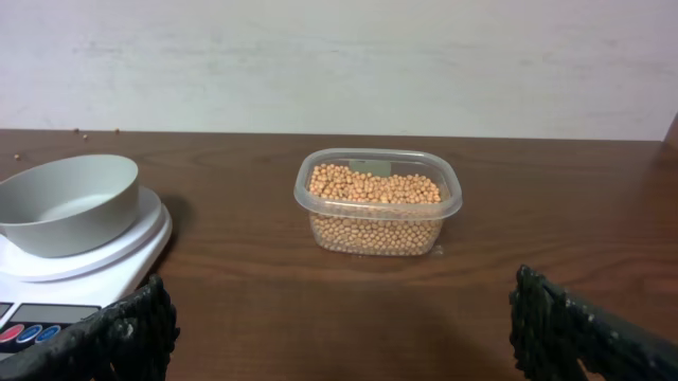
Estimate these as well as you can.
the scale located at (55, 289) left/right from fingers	9.2 inches to the left.
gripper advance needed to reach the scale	5.9 inches.
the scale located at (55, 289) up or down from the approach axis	Down.
